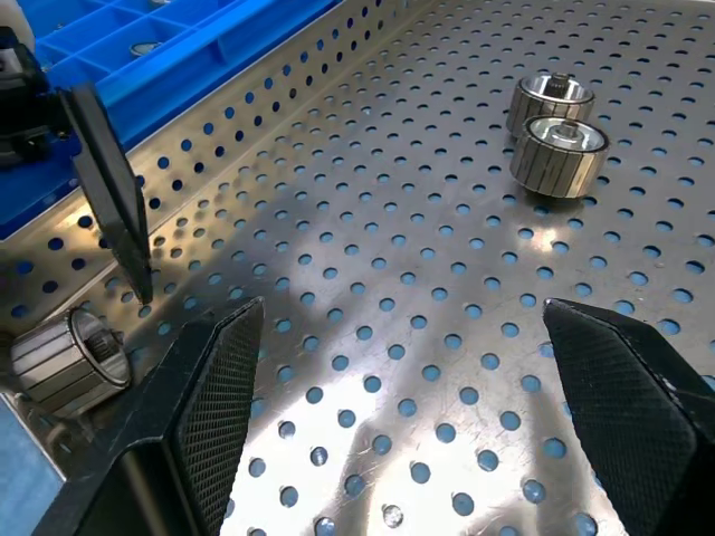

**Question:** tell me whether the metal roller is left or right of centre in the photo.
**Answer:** right

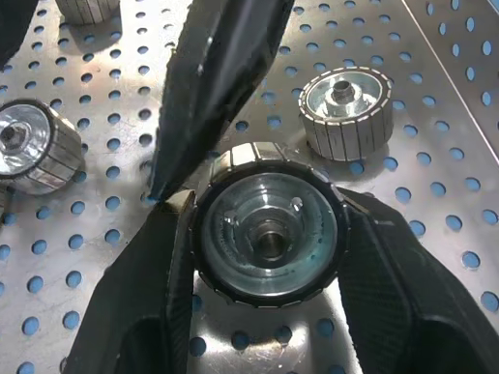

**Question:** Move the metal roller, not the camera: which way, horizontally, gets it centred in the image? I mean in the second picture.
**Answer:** left

